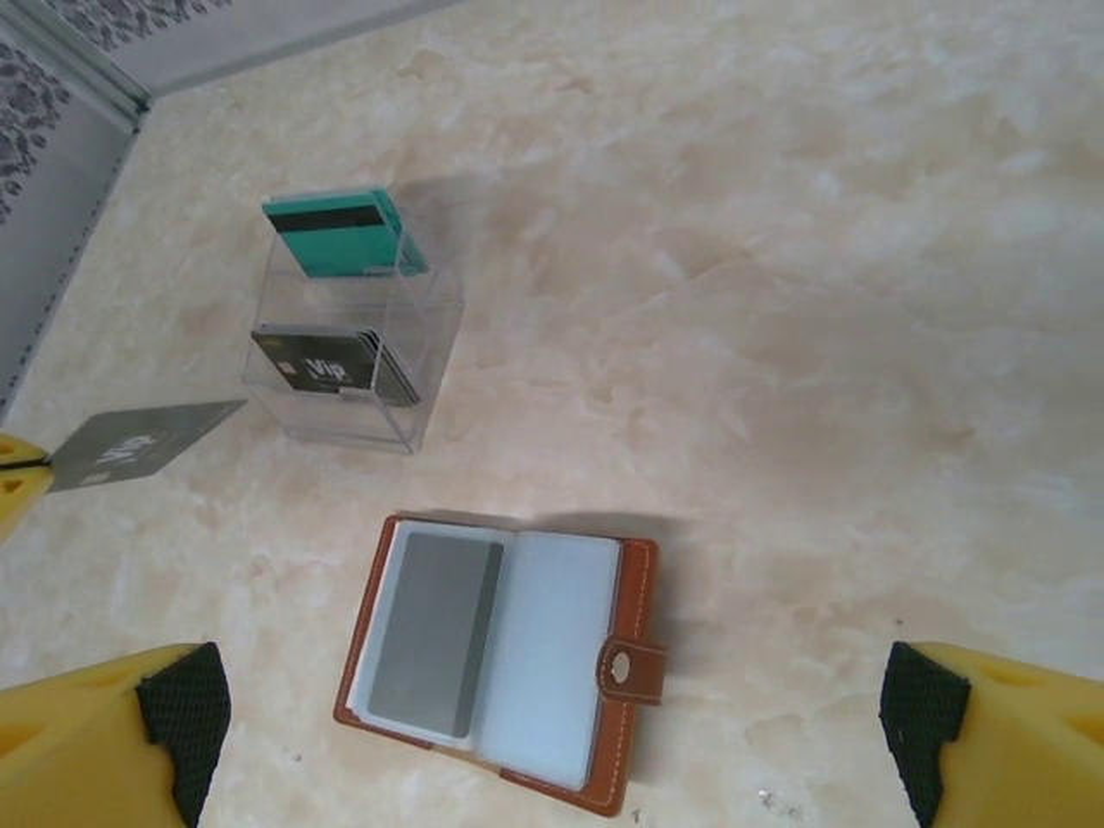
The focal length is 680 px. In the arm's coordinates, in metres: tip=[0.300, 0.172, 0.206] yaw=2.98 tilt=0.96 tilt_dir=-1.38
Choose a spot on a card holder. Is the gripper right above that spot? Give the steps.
Card holder: pixel (630, 664)
Spot straight below the gripper: (783, 707)
Offset right in the image ≈ -0.045 m
Offset up in the image ≈ 0.014 m
Image right, in the arm's axes = (cos(yaw), sin(yaw)) = (cos(2.98), sin(2.98)) = (-0.987, 0.161)
Image up, in the arm's axes = (-sin(yaw), cos(yaw)) = (-0.161, -0.987)
Move = offset right × image right + offset up × image up = -0.045 × (-0.987, 0.161) + 0.014 × (-0.161, -0.987) = (0.042, -0.021) m
Goal = tip + move = (0.300, 0.172) + (0.042, -0.021) = (0.342, 0.151) m
Distance to move = √(0.042² + (-0.021)²) = 0.047 m
Lined up (within 0.02 m)? 0.047 ≥ 0.02, so no
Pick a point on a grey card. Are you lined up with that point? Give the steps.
Grey card: pixel (439, 621)
Spot straight below the gripper: (783, 707)
Offset right in the image ≈ -0.146 m
Offset up in the image ≈ 0.039 m
Image right, in the arm's axes = (cos(yaw), sin(yaw)) = (cos(2.98), sin(2.98)) = (-0.987, 0.161)
Image up, in the arm's axes = (-sin(yaw), cos(yaw)) = (-0.161, -0.987)
Move = offset right × image right + offset up × image up = -0.146 × (-0.987, 0.161) + 0.039 × (-0.161, -0.987) = (0.138, -0.062) m
Goal = tip + move = (0.300, 0.172) + (0.138, -0.062) = (0.438, 0.110) m
Distance to move = √(0.138² + (-0.062)²) = 0.151 m
Lined up (within 0.02 m)? 0.151 ≥ 0.02, so no
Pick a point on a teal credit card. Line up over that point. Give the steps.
Teal credit card: pixel (338, 233)
Spot straight below the gripper: (783, 707)
Offset right in the image ≈ -0.196 m
Offset up in the image ≈ 0.246 m
Image right, in the arm's axes = (cos(yaw), sin(yaw)) = (cos(2.98), sin(2.98)) = (-0.987, 0.161)
Image up, in the arm's axes = (-sin(yaw), cos(yaw)) = (-0.161, -0.987)
Move = offset right × image right + offset up × image up = -0.196 × (-0.987, 0.161) + 0.246 × (-0.161, -0.987) = (0.154, -0.274) m
Goal = tip + move = (0.300, 0.172) + (0.154, -0.274) = (0.454, -0.102) m
Distance to move = √(0.154² + (-0.274)²) = 0.314 m
Already lined up (within 0.02 m)? 0.314 ≥ 0.02, so no
